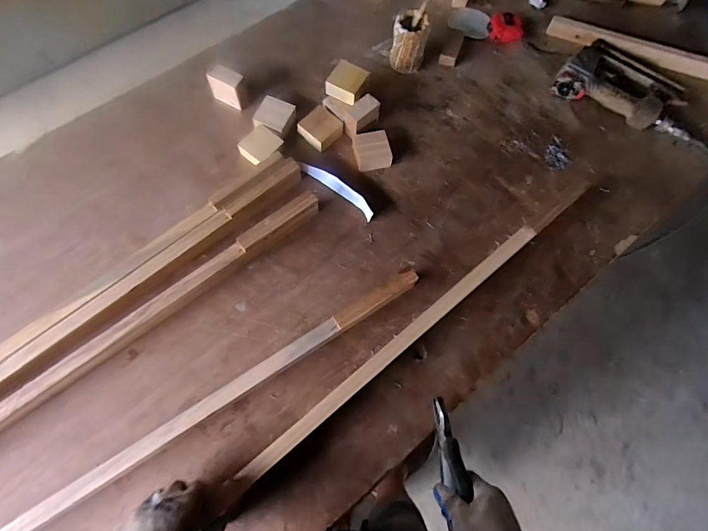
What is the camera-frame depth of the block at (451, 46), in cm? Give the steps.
Opposite edges: (457, 30), (445, 66)
True size parallel to the image plane: about 7.8 cm
Size in the image = sqrt((457 - 445)^2 + (66 - 30)^2) = 38 px
Focal length: about 380 px
Depth = focal length * true size / size in the image = 380 * 7.8 / 38 = 78.0 cm
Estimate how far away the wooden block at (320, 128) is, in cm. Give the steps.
Opposite edges: (307, 114), (334, 141)
True size parallel to the image plane: about 7.2 cm
Size in the image = sqrt((334 - 307)^2 + (141 - 114)^2) = 38 px
Depth = focal length * true size / size in the image = 380 * 7.2 / 38 = 72.0 cm
